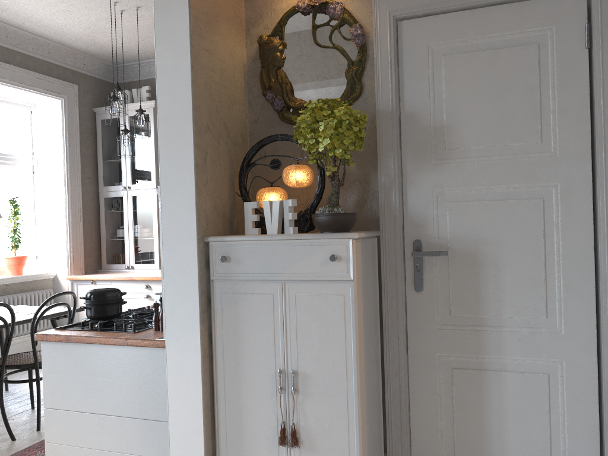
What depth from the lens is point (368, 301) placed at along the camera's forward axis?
2.13 metres

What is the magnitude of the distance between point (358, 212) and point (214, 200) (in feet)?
2.10

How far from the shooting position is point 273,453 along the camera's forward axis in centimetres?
209

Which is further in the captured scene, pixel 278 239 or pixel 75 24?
pixel 75 24

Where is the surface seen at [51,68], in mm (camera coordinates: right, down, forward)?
(-2931, -1697, 5598)

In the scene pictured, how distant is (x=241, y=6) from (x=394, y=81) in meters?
0.87

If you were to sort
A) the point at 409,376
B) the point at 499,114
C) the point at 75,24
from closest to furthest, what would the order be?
1. the point at 499,114
2. the point at 409,376
3. the point at 75,24

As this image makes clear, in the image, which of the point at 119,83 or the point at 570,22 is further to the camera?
the point at 119,83

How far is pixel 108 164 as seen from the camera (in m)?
6.07

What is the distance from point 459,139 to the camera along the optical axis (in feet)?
7.26

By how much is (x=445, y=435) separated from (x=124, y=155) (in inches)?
195

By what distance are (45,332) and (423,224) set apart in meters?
1.85

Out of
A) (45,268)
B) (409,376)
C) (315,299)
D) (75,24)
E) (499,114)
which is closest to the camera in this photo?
(315,299)

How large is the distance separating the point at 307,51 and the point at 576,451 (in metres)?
2.05

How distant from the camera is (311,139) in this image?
2121mm

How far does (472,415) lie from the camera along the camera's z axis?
2.21m

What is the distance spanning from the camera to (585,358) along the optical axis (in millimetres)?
2068

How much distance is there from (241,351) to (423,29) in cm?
155

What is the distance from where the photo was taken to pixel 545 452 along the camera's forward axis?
6.97 feet

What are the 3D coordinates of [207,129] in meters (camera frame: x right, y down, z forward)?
(-0.50, -0.42, 2.23)

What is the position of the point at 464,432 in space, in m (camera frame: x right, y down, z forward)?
(0.58, 0.87, 2.23)

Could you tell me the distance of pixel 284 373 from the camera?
6.79 feet

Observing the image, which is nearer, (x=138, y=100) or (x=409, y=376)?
(x=409, y=376)
